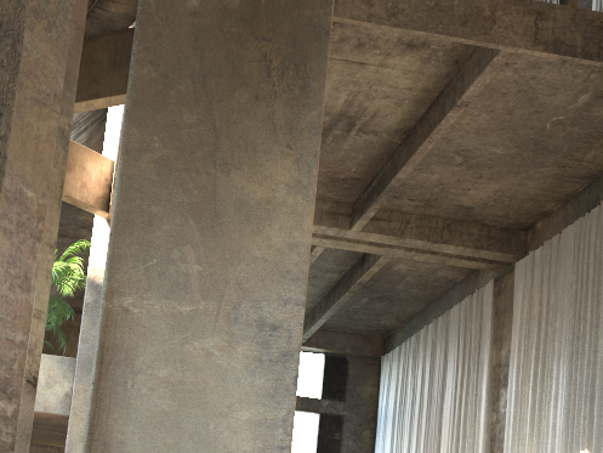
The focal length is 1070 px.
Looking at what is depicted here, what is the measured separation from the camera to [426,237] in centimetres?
2197

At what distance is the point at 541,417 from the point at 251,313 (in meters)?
14.9

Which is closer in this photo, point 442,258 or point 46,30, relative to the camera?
point 46,30

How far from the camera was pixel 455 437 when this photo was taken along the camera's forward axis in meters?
23.4

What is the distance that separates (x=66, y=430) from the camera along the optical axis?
17.0 m

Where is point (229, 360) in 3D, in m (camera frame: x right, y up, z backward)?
(-0.37, -0.70, -5.68)

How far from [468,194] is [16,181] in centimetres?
1660

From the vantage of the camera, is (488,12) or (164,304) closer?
(164,304)

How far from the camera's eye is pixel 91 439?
5374 mm

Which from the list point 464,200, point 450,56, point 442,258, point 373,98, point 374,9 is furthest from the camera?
point 442,258

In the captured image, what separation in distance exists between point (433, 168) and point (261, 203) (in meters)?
14.2

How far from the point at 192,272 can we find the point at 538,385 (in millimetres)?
15229

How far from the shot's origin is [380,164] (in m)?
20.0

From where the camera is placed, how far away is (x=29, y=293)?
4971 mm

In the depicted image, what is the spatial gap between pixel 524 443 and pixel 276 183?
15304 mm

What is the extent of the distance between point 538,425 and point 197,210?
1502 centimetres

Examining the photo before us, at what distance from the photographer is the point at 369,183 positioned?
68.2 feet

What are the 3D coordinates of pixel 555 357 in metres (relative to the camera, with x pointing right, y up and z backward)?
(4.53, -2.37, -19.66)

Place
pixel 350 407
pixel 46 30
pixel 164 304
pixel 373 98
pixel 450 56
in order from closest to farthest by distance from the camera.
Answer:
1. pixel 46 30
2. pixel 164 304
3. pixel 450 56
4. pixel 373 98
5. pixel 350 407

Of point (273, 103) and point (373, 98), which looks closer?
point (273, 103)

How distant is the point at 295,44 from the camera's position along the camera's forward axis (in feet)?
20.9

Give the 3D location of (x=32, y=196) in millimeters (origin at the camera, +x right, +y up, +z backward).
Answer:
(-1273, 152, -5079)

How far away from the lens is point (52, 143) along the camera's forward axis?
207 inches
